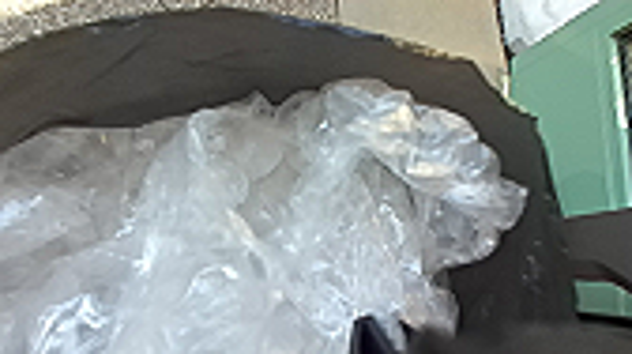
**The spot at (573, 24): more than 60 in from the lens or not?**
nope

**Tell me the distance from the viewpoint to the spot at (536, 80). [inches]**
roughly 36.4 in

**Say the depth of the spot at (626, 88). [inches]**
roughly 28.6 in

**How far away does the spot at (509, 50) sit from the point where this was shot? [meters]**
roughly 1.160 m

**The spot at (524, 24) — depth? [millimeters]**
roughly 1145 mm

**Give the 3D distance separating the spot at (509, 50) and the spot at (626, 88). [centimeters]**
roughly 49.6 cm

